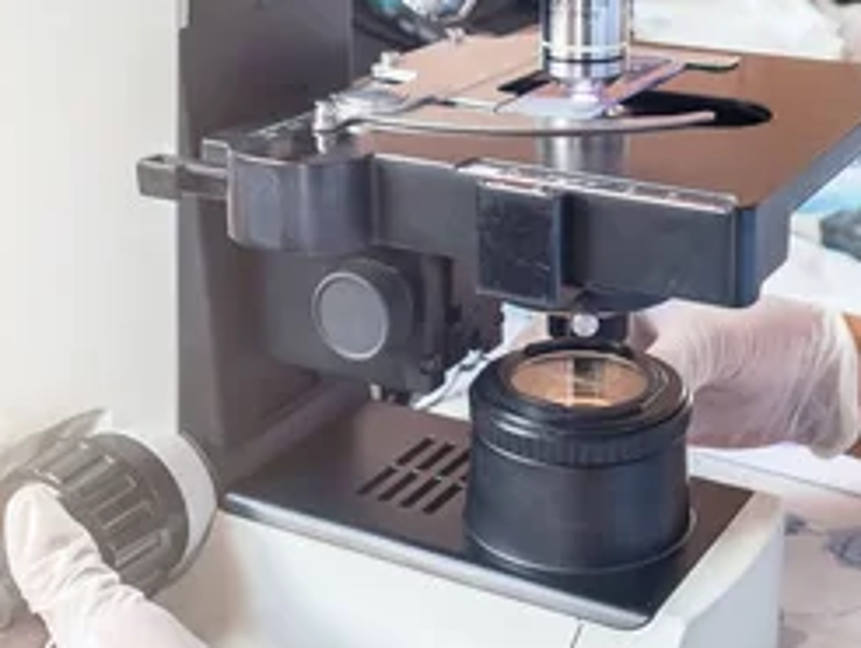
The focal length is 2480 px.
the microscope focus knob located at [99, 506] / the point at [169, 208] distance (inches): 3.1
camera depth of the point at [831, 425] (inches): 29.3
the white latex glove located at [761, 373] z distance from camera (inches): 28.6
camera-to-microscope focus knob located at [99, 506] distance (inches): 24.0
